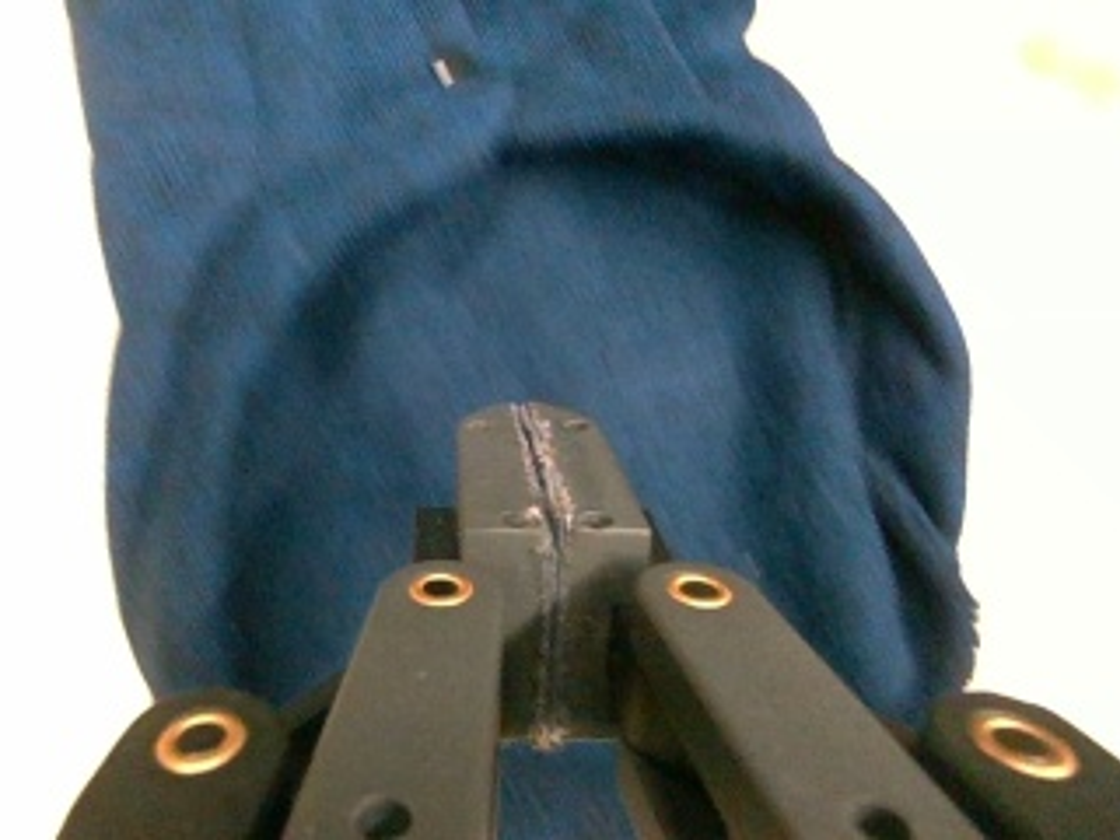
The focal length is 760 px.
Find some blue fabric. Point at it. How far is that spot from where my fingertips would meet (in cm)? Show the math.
Where the fingertips would meet: pixel (519, 470), depth ≈ 11.4 cm
Blue fabric: pixel (575, 232), depth ≈ 19.4 cm
Forward = object depth - fingertip depth = 19.4 - 11.4 = 8.0 cm
Right of the fingertips ≈ 2.1 cm
Down from the fingertips ≈ -5.5 cm
Straight-line distance = √(forward² + right² + down²) = √(8.0² + 2.1² + (-5.5)²) = 9.9 cm
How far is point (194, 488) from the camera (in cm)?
15.8
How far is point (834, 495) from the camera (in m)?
0.175
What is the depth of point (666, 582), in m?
0.075
